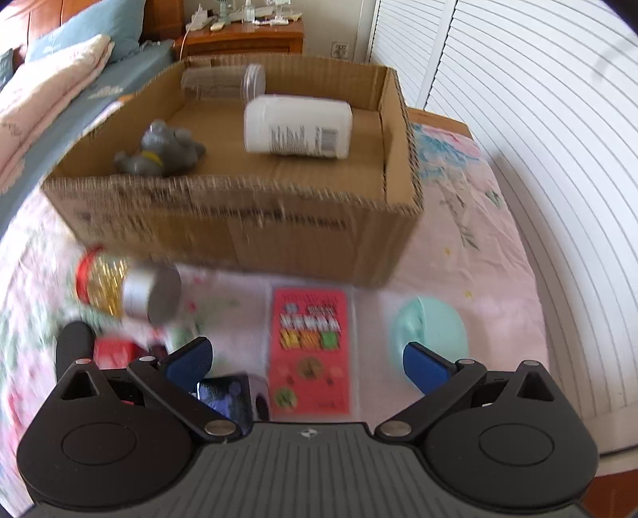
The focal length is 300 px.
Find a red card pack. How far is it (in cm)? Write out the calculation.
Position in the image: (309, 351)
Edges: (270, 351), (348, 350)
Size in the image = √((348 − 270)² + (351 − 350)²) = 78 px
Real size ≈ 4.5 cm
Depth = focal length × real size ÷ size in the image = 300 × 4.5 ÷ 78 = 17.3 cm
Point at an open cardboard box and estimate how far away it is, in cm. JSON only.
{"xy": [279, 235], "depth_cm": 15.8}
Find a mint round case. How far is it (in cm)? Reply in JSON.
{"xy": [433, 331], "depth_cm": 16.3}
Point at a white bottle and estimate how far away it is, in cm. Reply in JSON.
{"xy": [297, 126], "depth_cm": 20.9}
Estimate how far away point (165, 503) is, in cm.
3.3
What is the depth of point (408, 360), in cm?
12.5
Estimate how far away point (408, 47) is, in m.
0.711
